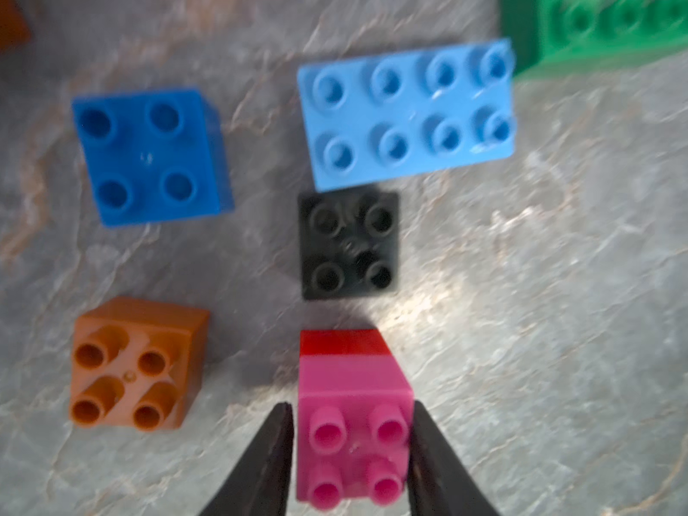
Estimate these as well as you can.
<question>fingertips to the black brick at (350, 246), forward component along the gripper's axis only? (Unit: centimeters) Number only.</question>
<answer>1.9</answer>
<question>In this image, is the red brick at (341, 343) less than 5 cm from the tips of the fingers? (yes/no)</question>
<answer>Yes.</answer>
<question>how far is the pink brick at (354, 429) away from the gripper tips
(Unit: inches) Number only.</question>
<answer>0.7</answer>
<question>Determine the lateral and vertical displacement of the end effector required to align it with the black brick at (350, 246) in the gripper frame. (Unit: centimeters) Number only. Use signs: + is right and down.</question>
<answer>[0.3, -4.9]</answer>
